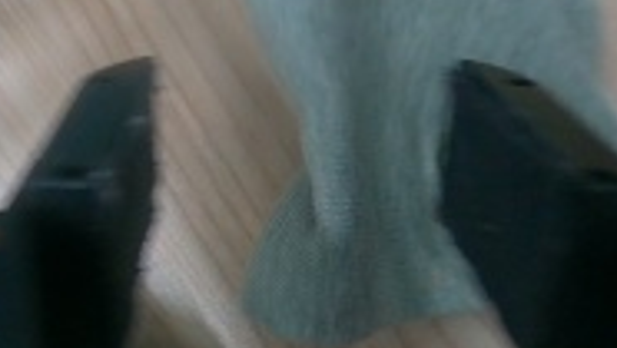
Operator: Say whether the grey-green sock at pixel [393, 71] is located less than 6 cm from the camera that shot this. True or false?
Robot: false
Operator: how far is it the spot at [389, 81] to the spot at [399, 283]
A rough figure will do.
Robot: 4 cm
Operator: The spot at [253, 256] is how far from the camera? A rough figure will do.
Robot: 15 cm
